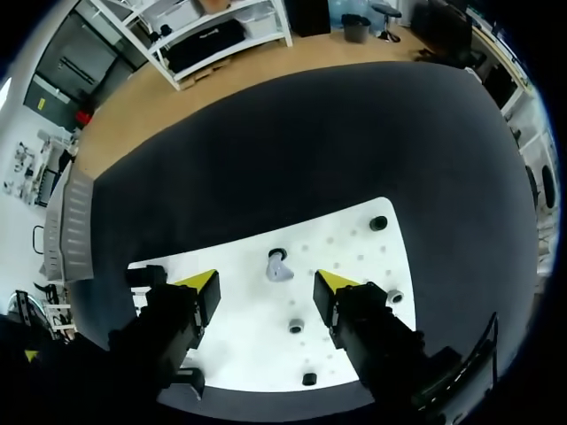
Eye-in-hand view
closer to viewer the spot at pixel <205, 185> vs the spot at pixel <289, 239> = the spot at pixel <289, 239>
camera proximity the spot at pixel <352, 136> vs the spot at pixel <246, 144> = the spot at pixel <352, 136>
the spot at pixel <121, 242> observed depth = 20.1 cm
the spot at pixel <190, 357> distance from lens = 13.9 cm
the spot at pixel <200, 284> depth from viewpoint = 8.8 cm
